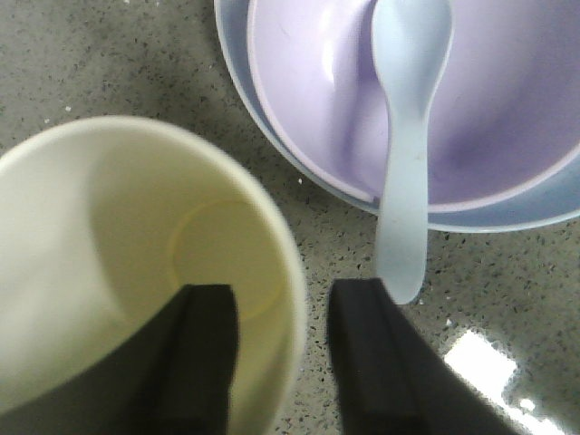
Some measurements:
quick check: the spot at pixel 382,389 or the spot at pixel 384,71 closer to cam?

spot at pixel 382,389

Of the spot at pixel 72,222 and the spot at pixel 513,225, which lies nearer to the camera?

spot at pixel 72,222

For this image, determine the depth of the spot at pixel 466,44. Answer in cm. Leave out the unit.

21.1

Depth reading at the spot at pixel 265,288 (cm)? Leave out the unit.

18.2

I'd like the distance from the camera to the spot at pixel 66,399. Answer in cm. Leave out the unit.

6.4

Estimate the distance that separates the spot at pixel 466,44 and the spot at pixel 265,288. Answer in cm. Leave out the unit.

14.6

